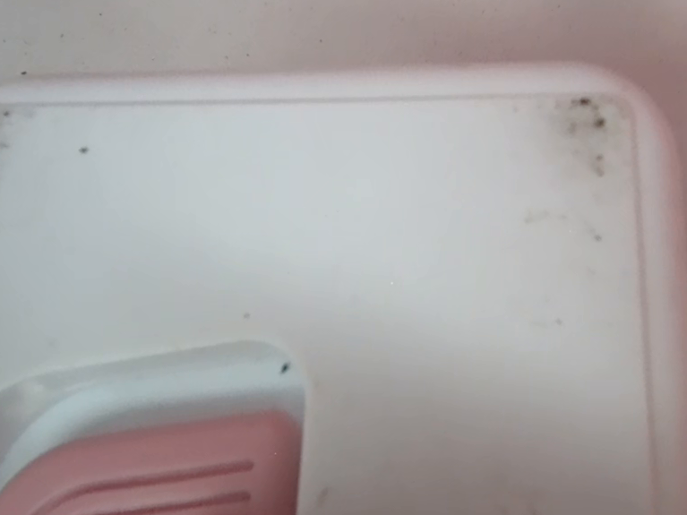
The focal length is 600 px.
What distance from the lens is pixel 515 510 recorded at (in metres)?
0.080

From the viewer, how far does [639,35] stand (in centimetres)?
22.4

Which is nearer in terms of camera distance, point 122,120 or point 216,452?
point 216,452

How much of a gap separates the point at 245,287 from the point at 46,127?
51 mm

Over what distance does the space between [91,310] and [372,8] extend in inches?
7.56

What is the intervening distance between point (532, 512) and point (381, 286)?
0.037 meters

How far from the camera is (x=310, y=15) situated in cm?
26.4

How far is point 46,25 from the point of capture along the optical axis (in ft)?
0.972

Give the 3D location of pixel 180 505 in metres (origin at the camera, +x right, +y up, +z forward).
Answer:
(-0.023, -0.034, 0.095)

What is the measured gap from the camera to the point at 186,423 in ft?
0.325

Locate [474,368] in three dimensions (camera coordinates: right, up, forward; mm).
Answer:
(20, -15, 87)

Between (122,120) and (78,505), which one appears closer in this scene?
(78,505)

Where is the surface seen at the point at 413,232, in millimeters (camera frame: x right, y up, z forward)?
(12, 4, 96)

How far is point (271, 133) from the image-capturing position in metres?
0.109

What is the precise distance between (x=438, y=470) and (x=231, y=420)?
0.032 meters

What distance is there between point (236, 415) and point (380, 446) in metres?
0.024

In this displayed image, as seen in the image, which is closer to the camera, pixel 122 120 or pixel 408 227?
pixel 408 227

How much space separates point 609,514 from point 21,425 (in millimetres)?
92

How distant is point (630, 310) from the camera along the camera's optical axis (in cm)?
8.3

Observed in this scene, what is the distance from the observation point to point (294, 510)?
9.1cm

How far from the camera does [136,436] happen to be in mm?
99
